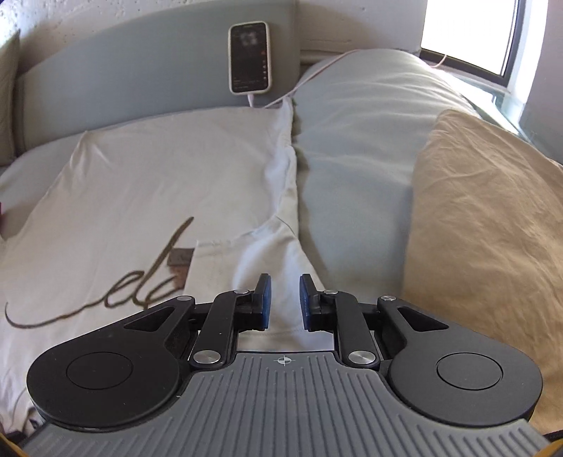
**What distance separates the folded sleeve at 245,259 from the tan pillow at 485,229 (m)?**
0.173 m

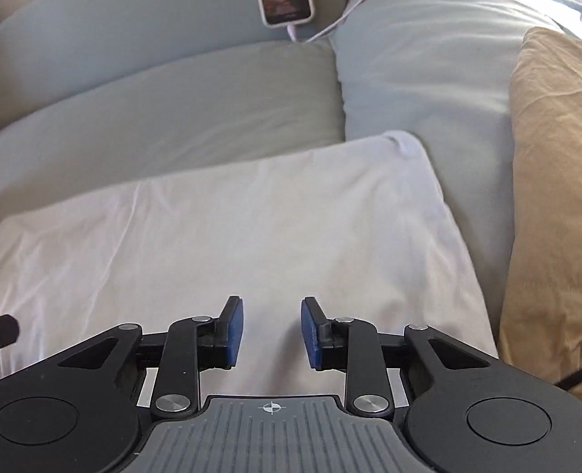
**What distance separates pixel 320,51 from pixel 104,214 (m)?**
0.380 m

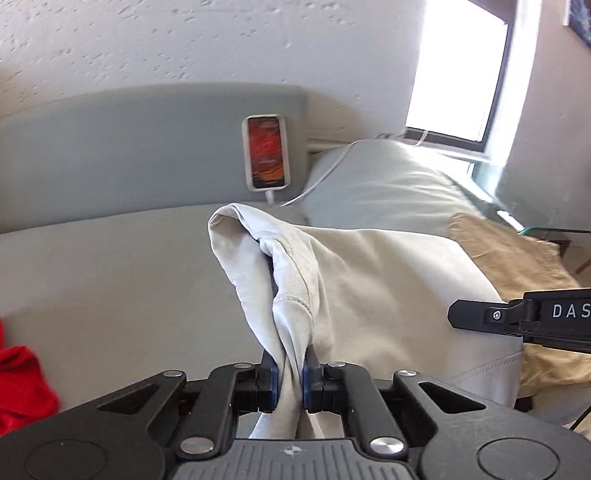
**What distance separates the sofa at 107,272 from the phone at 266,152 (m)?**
0.398 m

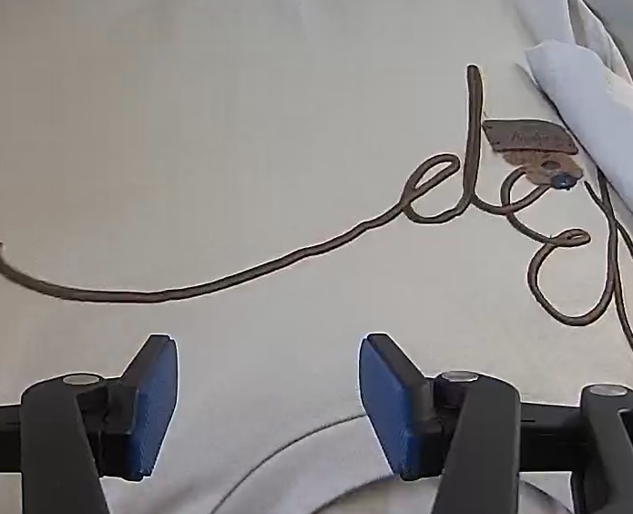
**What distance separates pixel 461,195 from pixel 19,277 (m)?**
0.176 m

